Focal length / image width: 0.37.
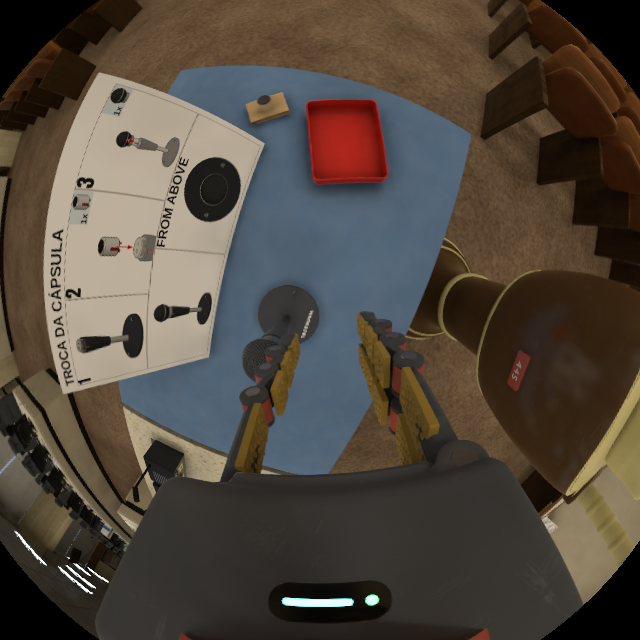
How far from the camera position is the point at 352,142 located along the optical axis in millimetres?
315

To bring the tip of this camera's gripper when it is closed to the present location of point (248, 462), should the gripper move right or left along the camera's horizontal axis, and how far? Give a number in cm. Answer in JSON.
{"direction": "left", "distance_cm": 3.1}

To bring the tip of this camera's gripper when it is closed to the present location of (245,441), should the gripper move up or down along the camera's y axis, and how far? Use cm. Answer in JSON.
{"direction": "down", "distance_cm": 2.2}

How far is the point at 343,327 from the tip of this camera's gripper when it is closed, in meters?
0.25

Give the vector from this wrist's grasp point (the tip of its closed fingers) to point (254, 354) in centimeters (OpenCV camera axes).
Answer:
(-7.2, 1.1, 5.8)

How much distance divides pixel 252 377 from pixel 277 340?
5.4 cm

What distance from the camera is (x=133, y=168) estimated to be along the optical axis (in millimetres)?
177

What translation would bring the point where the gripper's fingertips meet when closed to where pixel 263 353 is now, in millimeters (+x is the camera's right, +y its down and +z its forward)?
(-62, 10, 58)

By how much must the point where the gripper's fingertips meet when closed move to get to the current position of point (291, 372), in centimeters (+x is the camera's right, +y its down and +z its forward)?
(-2.5, 1.0, -2.1)

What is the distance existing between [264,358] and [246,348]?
0.03m

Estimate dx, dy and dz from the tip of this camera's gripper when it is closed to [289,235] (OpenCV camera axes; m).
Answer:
(-0.057, -0.164, 0.205)

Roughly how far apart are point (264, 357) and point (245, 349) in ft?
0.09

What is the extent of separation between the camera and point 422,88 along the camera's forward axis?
0.81 m

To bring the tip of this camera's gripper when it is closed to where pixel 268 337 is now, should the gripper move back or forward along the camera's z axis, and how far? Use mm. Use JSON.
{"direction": "forward", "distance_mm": 97}

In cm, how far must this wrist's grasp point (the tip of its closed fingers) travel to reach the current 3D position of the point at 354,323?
25.6

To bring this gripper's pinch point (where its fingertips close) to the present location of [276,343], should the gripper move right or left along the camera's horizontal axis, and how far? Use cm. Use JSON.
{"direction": "left", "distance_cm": 5.2}

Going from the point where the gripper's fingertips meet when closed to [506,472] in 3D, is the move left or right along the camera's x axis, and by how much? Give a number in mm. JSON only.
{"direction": "right", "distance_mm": 36}

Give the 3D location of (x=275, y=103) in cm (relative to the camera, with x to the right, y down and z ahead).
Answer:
(-7.8, -38.1, 28.2)

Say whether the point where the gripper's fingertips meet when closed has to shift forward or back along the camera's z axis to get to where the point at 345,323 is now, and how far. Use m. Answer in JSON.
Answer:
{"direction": "forward", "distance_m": 0.249}

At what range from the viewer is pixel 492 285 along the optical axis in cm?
51.1
